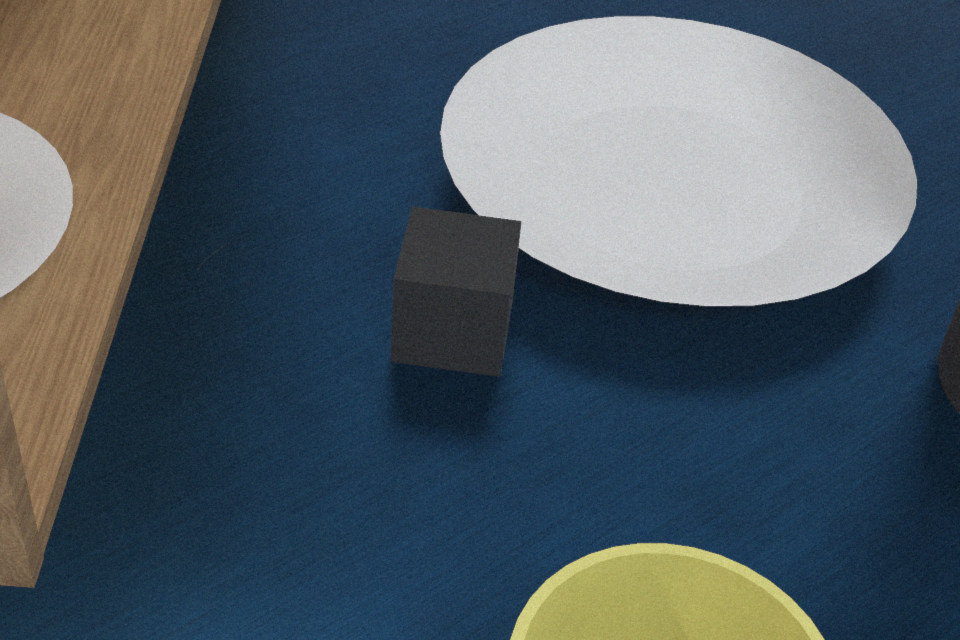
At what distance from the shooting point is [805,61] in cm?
65.4

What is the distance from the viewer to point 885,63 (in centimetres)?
70.2

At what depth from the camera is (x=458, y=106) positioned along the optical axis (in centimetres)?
61.2

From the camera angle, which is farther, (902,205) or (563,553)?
(902,205)

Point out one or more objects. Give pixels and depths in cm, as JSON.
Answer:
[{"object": "block", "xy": [454, 291], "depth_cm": 50.5}]

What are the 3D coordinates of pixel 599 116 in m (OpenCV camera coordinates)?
(0.053, -0.090, 0.647)

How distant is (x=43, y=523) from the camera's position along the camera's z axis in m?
0.457

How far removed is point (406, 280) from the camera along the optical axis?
504 millimetres

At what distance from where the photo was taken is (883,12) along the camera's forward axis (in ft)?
2.417

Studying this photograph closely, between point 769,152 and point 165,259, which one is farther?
point 769,152

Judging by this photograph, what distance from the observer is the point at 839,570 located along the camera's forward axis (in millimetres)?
477

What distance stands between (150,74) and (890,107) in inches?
13.23

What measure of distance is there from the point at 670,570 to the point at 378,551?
13.7cm

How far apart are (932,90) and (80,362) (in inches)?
16.34

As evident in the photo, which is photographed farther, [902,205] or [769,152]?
[769,152]

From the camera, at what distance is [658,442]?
1.681 feet

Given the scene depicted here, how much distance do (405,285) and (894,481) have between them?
18.3 cm

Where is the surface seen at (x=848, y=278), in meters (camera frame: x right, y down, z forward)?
(0.138, -0.016, 0.547)
